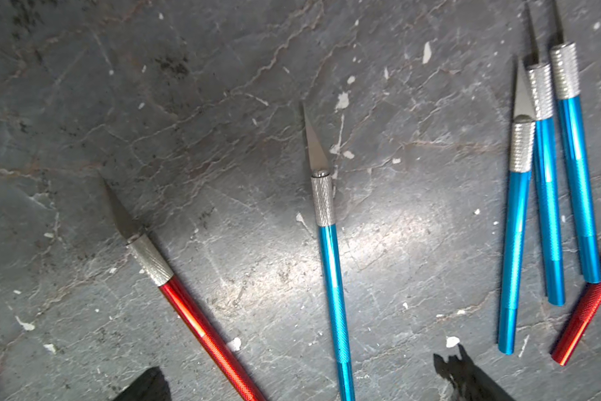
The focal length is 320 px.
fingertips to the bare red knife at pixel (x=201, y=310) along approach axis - 4.5 cm
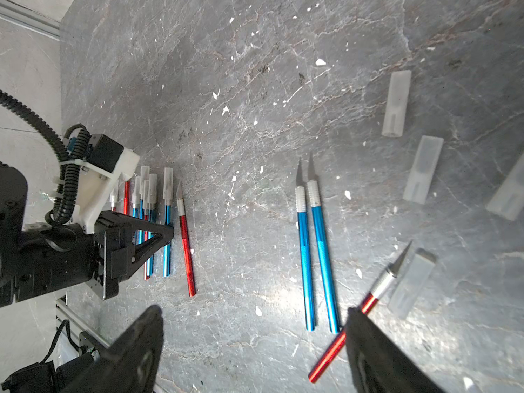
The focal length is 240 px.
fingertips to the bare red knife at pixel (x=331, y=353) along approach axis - 5.1 cm
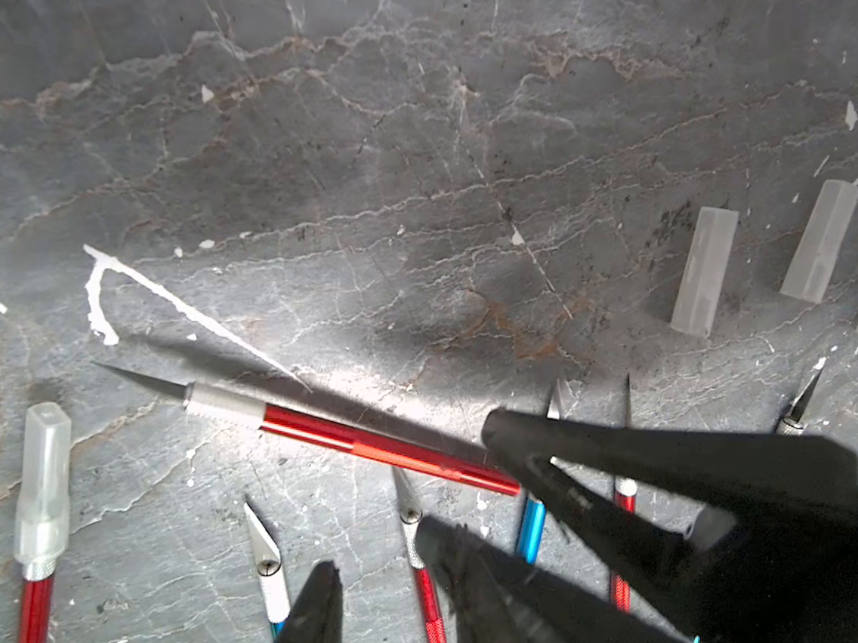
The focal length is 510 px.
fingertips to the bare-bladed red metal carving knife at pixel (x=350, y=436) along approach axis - 6.2 cm
